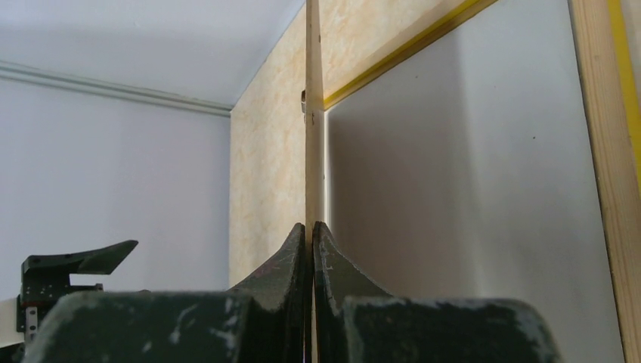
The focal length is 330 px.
Relative to the camera, is the point at (147, 90) nearer than the point at (4, 235)? True or false? false
the point at (109, 137) or the point at (563, 41) nearer to camera The point at (563, 41) is in front.
How far into the scene is the point at (585, 219), counting from the camera (cm)? The point at (585, 219) sits about 19.1 cm away.
Between the point at (388, 41) and the point at (41, 103), which is further from where the shot was taken? Farther: the point at (41, 103)
Please give distance of the point at (585, 219) from the point at (147, 90). Give it in cm. Roughly 95.8 cm in a straight line.
